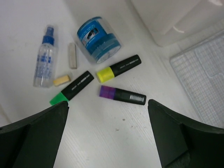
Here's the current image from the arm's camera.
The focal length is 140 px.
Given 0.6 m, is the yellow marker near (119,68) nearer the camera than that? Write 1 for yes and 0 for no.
1

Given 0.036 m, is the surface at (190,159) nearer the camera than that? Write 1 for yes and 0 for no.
0

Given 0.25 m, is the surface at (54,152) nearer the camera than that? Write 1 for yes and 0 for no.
1

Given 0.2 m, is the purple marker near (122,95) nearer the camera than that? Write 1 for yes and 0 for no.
0

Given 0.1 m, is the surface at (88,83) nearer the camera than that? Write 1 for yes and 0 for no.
0

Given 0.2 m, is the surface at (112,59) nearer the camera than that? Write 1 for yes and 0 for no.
0

